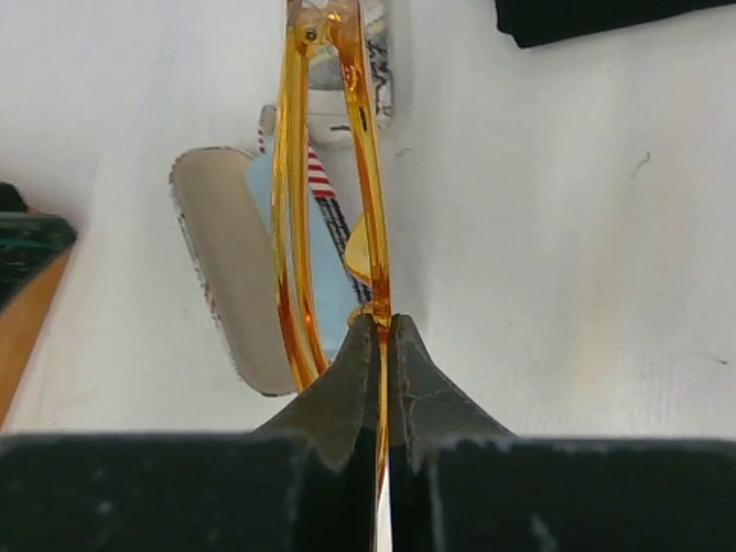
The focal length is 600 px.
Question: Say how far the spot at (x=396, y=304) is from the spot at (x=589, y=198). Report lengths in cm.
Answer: 12.5 centimeters

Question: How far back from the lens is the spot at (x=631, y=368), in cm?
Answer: 30.8 centimeters

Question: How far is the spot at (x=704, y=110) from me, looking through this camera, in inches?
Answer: 12.1 inches

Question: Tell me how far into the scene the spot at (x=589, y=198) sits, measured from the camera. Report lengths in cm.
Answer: 32.2 centimeters

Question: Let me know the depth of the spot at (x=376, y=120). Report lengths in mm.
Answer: 341 millimeters

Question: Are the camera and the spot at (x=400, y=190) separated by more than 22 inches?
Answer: no

